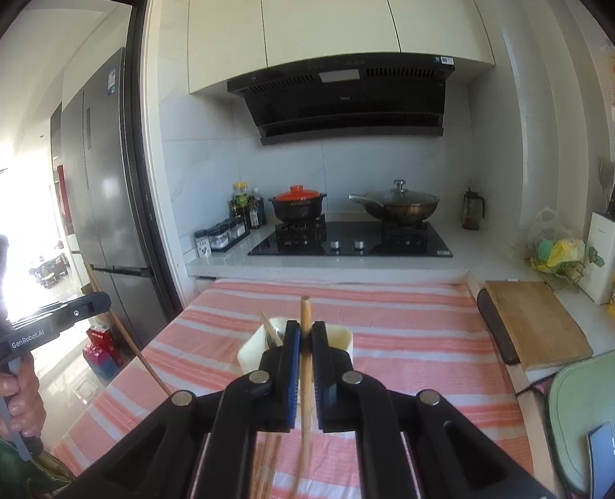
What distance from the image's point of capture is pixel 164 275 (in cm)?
89.5

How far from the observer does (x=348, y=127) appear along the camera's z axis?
1054mm

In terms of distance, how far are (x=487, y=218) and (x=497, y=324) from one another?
67.8 cm

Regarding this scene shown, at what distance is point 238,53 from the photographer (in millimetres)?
756

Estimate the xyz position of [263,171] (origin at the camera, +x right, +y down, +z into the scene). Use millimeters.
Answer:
(-240, -430, 1314)

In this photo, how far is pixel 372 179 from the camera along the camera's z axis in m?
1.194

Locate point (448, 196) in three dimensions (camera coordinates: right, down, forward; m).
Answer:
(0.714, -0.273, 1.107)

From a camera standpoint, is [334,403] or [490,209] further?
[490,209]

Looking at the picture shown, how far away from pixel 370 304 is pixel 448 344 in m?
0.246

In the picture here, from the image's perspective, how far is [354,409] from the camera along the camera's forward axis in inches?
2.57

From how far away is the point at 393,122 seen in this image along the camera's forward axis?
3.245ft

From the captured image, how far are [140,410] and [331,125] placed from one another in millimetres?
1237

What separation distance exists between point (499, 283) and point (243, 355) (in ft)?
2.103

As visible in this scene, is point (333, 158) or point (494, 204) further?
point (333, 158)

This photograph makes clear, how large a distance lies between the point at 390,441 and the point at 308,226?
1012 mm

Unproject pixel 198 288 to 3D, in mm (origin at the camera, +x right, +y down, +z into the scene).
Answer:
(-456, 161, 976)

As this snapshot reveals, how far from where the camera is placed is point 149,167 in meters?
0.735

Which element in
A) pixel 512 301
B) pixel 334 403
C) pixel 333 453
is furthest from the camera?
pixel 512 301

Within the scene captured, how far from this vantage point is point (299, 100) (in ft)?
3.184

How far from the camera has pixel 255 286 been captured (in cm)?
82.2

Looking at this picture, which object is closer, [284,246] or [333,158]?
[284,246]

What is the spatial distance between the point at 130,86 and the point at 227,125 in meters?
0.617

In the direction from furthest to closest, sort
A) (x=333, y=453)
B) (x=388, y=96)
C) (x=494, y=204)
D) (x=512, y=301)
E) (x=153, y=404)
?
(x=388, y=96) → (x=494, y=204) → (x=512, y=301) → (x=153, y=404) → (x=333, y=453)
